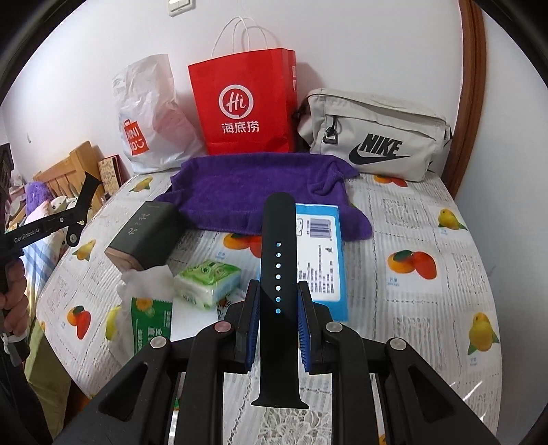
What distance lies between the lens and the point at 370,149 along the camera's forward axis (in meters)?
0.392

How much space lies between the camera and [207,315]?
19.9 cm

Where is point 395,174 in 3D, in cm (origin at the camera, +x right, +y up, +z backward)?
(26.5, 13.4, -41.5)

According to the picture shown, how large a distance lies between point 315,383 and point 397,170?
0.440m

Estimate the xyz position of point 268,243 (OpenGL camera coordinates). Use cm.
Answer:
(-0.6, -0.6, -12.2)

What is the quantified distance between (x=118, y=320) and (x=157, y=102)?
1.507 ft

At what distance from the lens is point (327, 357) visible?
6.4 cm

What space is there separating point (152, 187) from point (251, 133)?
11.13 inches

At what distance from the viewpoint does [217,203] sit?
38.2cm

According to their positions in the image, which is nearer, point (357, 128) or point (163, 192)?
point (357, 128)

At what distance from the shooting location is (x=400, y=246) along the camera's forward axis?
28.9 centimetres

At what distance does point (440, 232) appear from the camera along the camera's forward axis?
11.90 inches

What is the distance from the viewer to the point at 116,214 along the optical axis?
0.401m

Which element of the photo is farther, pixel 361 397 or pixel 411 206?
pixel 411 206

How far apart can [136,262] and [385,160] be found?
1.616 feet

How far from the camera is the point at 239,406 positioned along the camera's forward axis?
6.20 inches

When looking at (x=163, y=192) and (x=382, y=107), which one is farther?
(x=163, y=192)

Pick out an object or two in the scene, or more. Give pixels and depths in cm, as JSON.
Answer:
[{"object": "black strap", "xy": [278, 260], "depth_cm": 11.7}, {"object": "bench", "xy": [411, 308], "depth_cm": 21.8}, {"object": "bag", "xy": [247, 103], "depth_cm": 40.0}]
